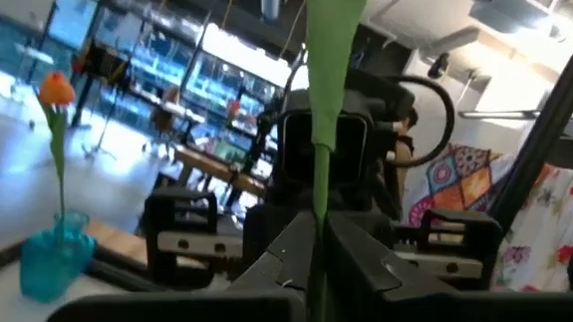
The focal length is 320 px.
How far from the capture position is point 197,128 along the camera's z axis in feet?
13.14

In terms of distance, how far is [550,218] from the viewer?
2075 mm

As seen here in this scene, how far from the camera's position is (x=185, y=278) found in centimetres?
18.6

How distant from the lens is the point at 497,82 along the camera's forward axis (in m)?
4.21

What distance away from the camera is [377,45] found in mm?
4890

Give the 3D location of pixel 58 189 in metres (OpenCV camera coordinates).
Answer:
(-1.817, 0.230, 2.560)

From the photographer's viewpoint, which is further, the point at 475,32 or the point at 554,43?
the point at 475,32

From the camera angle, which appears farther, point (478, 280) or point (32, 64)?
point (32, 64)

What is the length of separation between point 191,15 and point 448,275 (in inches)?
190.89

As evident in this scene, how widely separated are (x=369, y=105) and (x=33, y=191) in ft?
9.56

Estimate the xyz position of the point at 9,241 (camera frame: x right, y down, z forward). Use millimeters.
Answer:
(-450, 131, 520)

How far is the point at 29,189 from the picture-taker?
237.5 centimetres

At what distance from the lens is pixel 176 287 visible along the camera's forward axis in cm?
18.5

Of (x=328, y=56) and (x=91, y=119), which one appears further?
(x=91, y=119)

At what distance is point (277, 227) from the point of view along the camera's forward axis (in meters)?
0.15

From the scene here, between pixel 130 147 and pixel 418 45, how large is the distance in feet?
13.87

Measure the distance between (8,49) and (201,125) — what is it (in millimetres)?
2633

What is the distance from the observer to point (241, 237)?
0.559ft

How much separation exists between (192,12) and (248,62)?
3.172 feet

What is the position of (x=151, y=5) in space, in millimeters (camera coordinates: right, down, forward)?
(-1766, -2040, 4292)

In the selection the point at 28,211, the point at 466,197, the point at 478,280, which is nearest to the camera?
the point at 478,280

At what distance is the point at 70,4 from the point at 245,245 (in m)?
5.28

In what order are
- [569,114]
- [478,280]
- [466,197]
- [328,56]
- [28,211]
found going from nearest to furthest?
[328,56], [478,280], [569,114], [28,211], [466,197]
